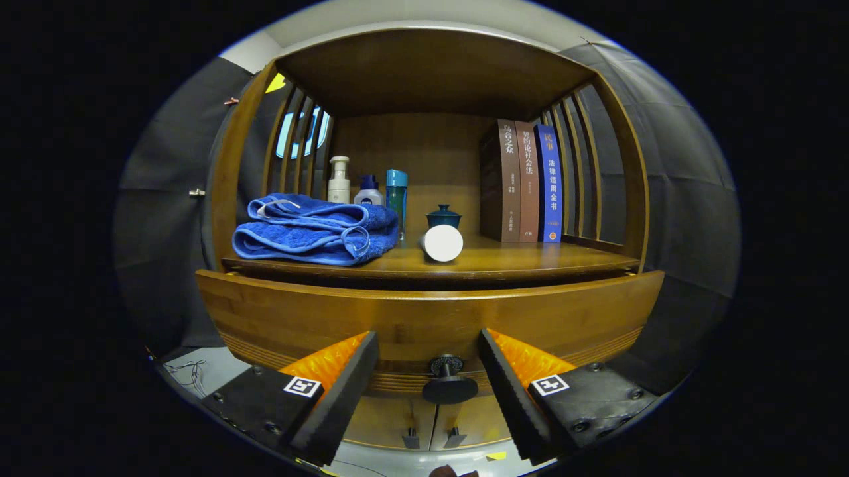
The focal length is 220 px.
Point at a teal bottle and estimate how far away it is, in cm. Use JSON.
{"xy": [396, 195], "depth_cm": 37.3}
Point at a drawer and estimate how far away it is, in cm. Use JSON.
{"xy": [424, 311], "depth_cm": 13.8}
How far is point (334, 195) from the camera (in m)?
0.37
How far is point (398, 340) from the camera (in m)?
0.14
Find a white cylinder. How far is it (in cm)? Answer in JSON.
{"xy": [442, 242], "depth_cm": 21.5}
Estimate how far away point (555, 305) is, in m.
0.14
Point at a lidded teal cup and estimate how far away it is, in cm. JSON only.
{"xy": [444, 216], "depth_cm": 40.3}
